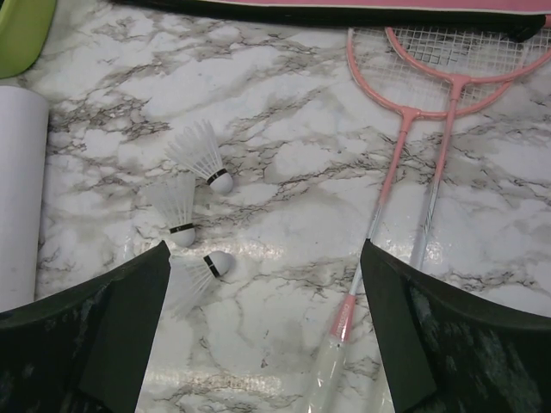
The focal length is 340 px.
[request] Is the white tube at 23,109 to your left, gripper-wise?
[reply] yes
[request] Tell me how far the end effector's fingertips are from the white shuttlecock at 194,150.
[reply] 268 mm
[request] How much farther forward along the gripper's axis is the white tube at 23,109 than the fingertips?
[reply] 283 mm
